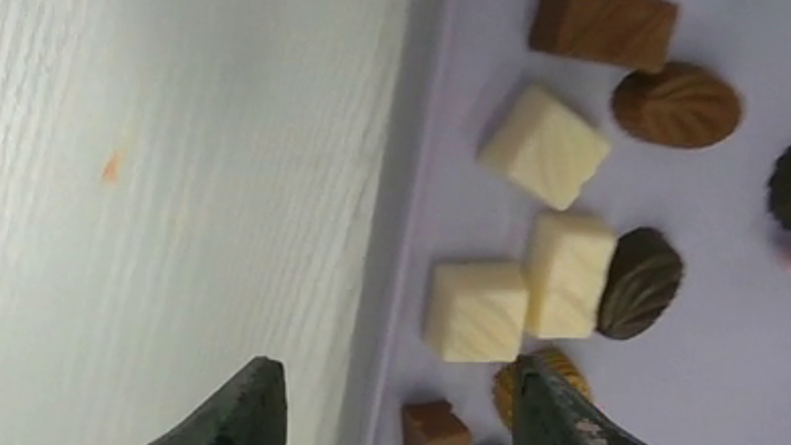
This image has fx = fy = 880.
Operator: Length of the dark oval chocolate at column 648, row 268 (longest side)? Tell me briefly.
Robot: Probably 3.3cm.
Operator: Looking at this photo, what's the depth of the dark oval chocolate at column 648, row 268? Tell me briefly.
Robot: Somewhere near 25.9cm.
